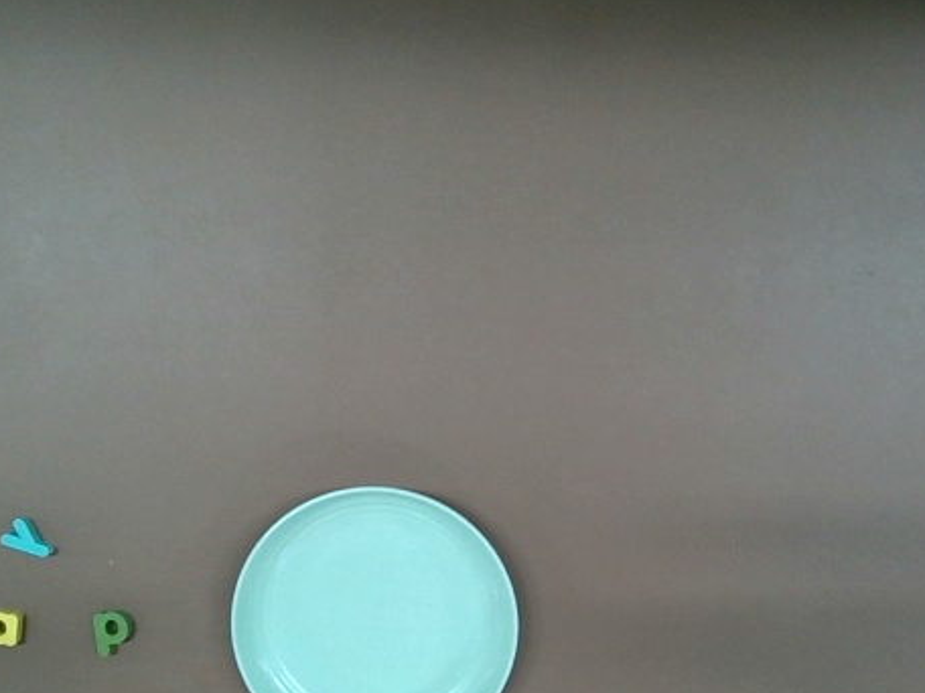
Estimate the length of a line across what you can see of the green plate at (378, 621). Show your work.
Real span ≈ 20.1 cm
Opposite edges: (230, 625), (520, 625)
Span in pixels = 520 − 230 = 290 px
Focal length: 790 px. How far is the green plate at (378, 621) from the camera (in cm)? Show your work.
Distance from the camera = focal length × real span / span in pixels = 790 × 20.1 / 290 = 54.8 cm
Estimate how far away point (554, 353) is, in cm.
54.3
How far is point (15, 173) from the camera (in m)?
0.53
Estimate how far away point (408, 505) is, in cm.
54.2
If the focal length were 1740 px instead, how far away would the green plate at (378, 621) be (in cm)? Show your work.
Distance from the camera = focal length × real span / span in pixels = 1740 × 20.1 / 290 = 120.6 cm
